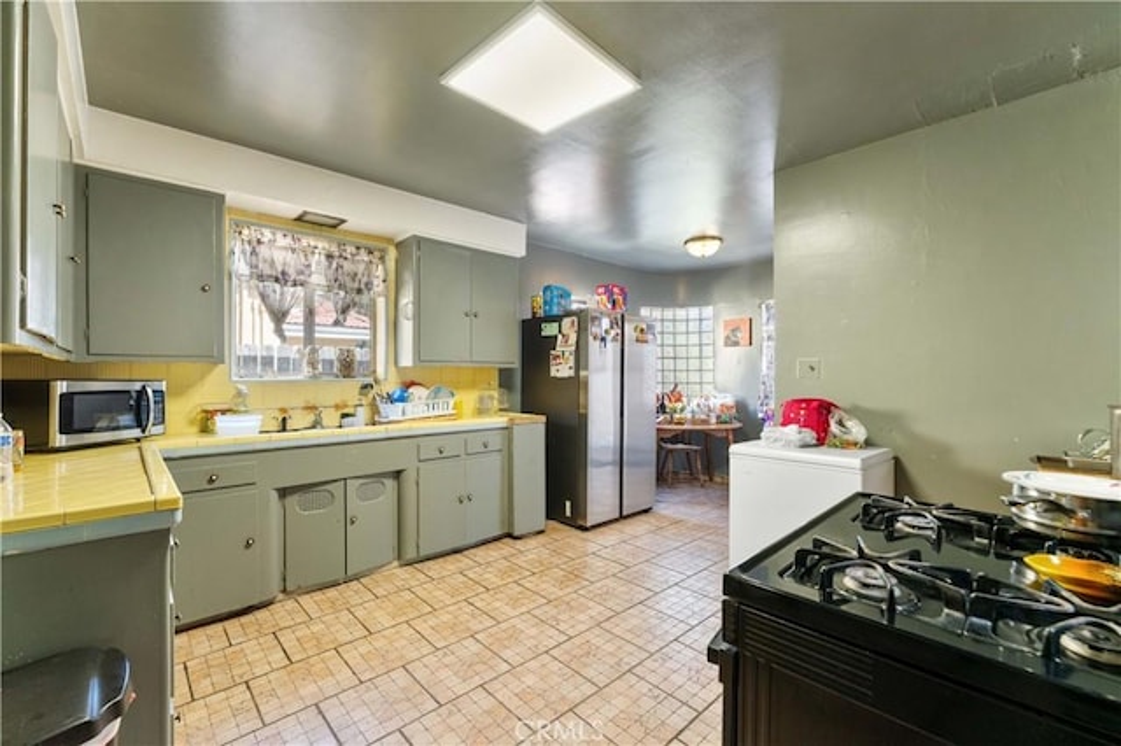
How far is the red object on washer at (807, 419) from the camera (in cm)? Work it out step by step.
Edge pixels: (780, 407), (830, 425)
Physical span ~ 28.6 cm
Span in pixels = sqrt((830 - 780)**2 + (425 - 407)**2) = 53 px
Focal length ~ 480 px
Distance from the camera = focal length * physical span / span in pixels = 480 * 28.6 / 53 = 259.0 cm
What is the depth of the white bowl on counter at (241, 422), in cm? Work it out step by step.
Edge pixels: (213, 424), (262, 424)
Physical span ~ 26.8 cm
Span in pixels = 262 - 213 = 49 px
Distance from the camera = focal length * physical span / span in pixels = 480 * 26.8 / 49 = 262.5 cm
